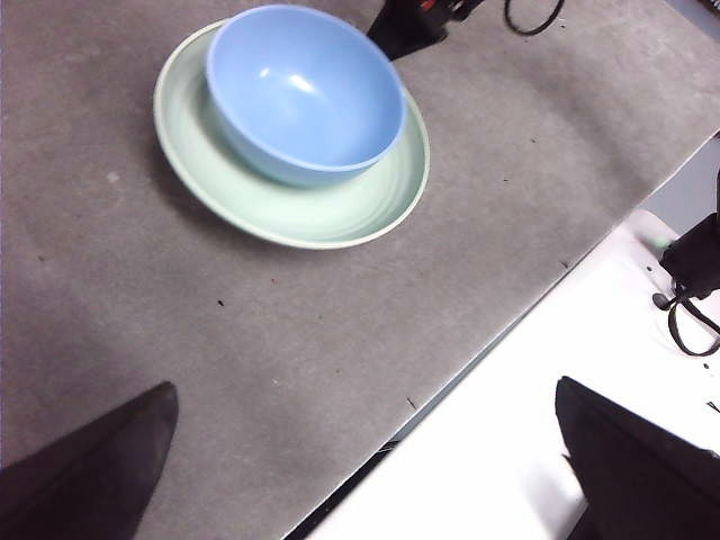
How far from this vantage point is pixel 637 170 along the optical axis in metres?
0.603

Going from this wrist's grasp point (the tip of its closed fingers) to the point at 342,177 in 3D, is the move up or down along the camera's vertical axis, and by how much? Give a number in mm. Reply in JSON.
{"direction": "up", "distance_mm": 104}

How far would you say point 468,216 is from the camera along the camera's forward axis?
48.8 cm

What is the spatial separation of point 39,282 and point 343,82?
29.3 centimetres

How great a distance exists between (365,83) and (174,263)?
0.234 metres

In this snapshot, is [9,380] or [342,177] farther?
[342,177]

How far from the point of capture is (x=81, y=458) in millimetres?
87

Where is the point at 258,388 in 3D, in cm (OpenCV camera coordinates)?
(-7.6, 8.1, 35.1)

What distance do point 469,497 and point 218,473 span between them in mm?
168

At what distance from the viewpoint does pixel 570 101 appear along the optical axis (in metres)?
0.633

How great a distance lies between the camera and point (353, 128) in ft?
1.536

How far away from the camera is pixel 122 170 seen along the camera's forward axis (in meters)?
0.405

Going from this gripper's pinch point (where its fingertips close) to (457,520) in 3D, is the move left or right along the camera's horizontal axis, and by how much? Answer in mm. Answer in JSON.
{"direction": "right", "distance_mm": 58}

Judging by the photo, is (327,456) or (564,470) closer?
(327,456)

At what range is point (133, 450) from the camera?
0.333 ft

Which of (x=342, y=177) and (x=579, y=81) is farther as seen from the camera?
(x=579, y=81)

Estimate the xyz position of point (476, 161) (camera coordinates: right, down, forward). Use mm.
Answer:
(112, -113, 530)

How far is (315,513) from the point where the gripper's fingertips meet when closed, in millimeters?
237

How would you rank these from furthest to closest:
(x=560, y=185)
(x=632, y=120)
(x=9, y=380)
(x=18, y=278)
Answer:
(x=632, y=120)
(x=560, y=185)
(x=18, y=278)
(x=9, y=380)

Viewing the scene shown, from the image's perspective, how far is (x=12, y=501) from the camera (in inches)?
2.91

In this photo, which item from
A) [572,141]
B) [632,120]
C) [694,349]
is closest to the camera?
[694,349]

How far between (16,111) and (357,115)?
0.277 m

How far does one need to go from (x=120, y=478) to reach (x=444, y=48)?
61.2 centimetres

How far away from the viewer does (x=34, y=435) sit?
0.986ft

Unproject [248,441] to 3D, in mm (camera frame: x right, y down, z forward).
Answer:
(-78, 111, 332)

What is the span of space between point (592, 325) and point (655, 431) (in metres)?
0.396

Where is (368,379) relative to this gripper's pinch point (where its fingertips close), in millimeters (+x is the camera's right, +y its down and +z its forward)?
(-1, 51, 254)
